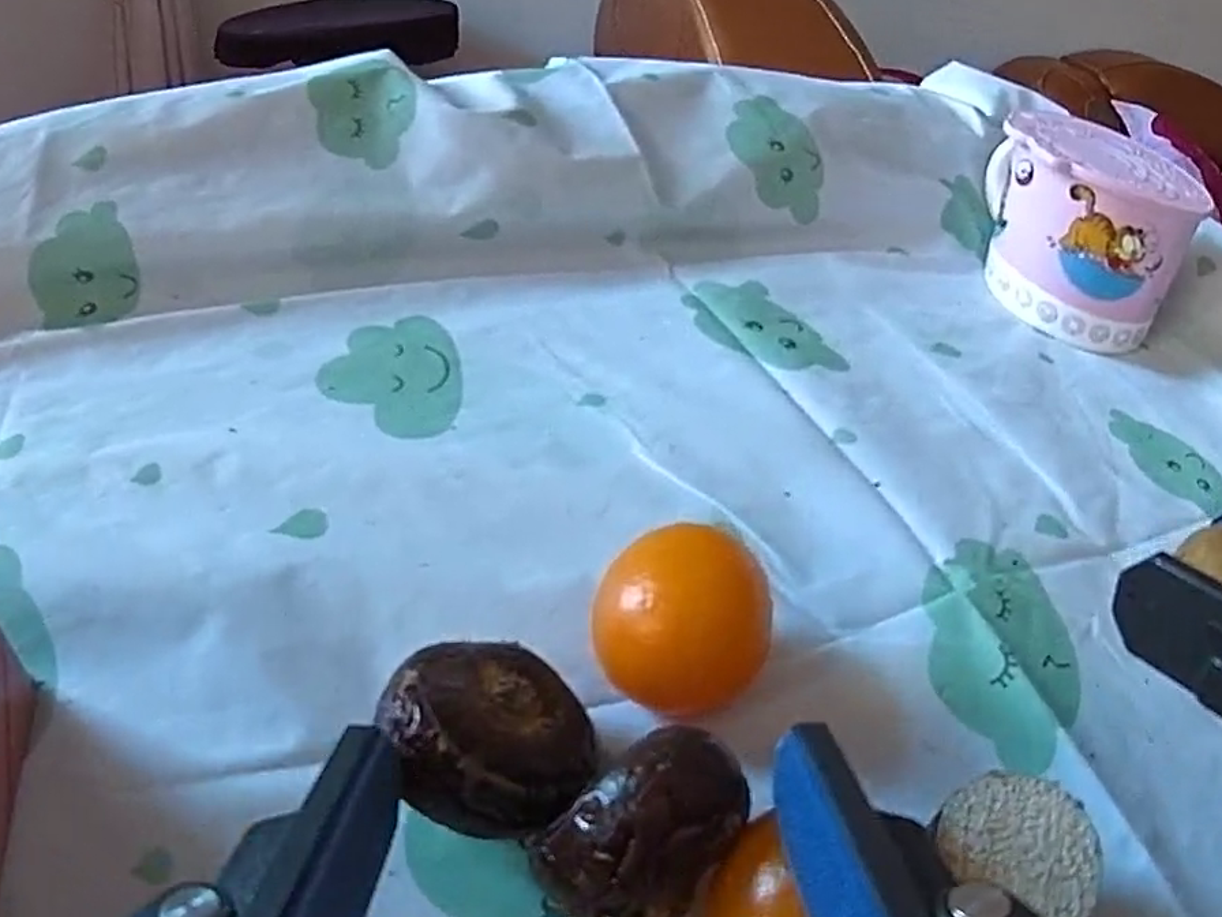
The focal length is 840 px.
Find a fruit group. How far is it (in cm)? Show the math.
Position in the image: (681, 606)
Edge pixels: (591, 620), (771, 620)
Size in pixels = 771 − 591 = 180 px
Real size ≈ 3.5 cm
Depth = focal length × real size ÷ size in pixels = 840 × 3.5 ÷ 180 = 16.3 cm
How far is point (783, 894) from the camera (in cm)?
11.1
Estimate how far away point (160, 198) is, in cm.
26.0
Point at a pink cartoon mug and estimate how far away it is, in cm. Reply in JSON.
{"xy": [1098, 217], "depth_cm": 27.4}
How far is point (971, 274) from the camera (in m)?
0.354
